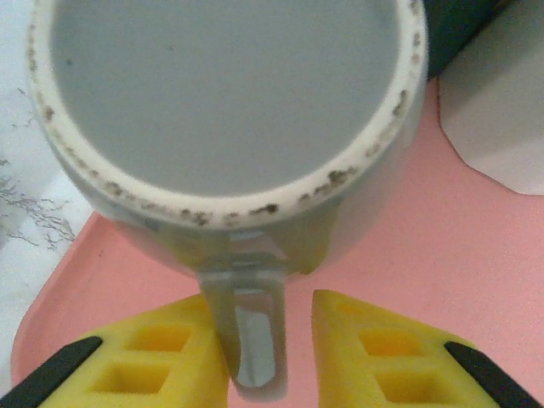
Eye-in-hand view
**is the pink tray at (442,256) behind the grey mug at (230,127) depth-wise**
yes

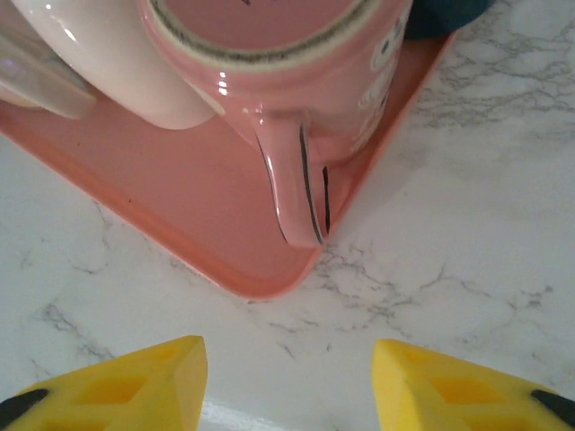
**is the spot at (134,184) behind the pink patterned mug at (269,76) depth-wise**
yes

